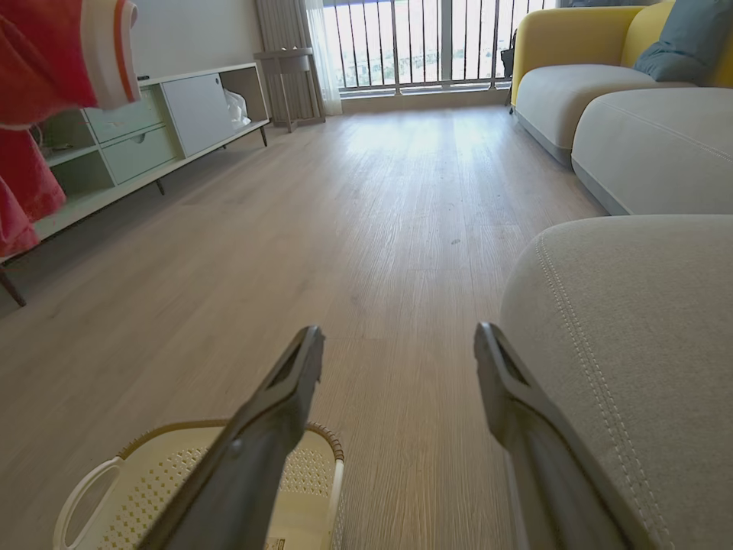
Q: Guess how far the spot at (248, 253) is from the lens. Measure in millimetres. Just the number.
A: 1275
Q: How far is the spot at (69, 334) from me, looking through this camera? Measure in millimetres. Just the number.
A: 1001
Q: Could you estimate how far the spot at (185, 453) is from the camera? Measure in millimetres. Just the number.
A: 521
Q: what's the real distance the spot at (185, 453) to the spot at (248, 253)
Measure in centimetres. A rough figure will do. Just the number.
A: 83
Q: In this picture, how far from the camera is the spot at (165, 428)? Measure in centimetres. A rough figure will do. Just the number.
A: 51
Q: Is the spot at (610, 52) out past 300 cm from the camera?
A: No.
